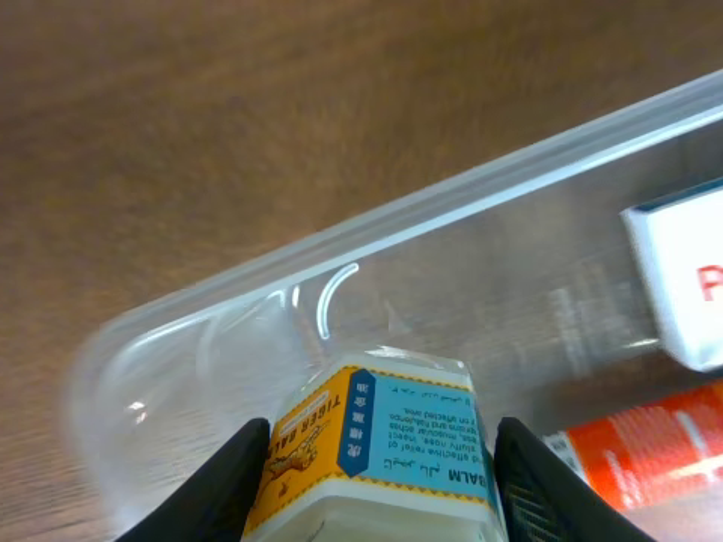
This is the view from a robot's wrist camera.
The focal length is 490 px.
- camera-to-point (x=181, y=190) distance (m): 0.188
- point (x=413, y=467)-point (x=285, y=204) closer to camera: point (x=413, y=467)
- range point (x=181, y=190) to point (x=285, y=204) (m): 0.041
